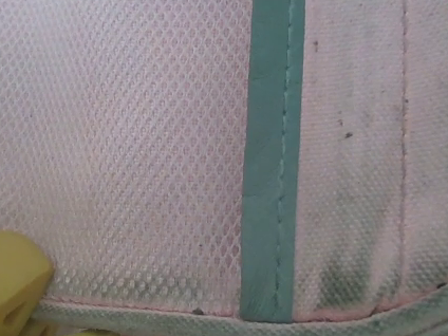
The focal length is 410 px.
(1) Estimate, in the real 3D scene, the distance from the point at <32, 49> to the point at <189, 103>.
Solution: 3.7 cm
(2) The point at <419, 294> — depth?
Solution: 6.8 cm
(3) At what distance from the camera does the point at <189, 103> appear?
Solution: 8.2 cm
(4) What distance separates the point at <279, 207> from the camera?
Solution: 7.3 cm
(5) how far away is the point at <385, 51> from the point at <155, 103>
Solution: 4.5 cm
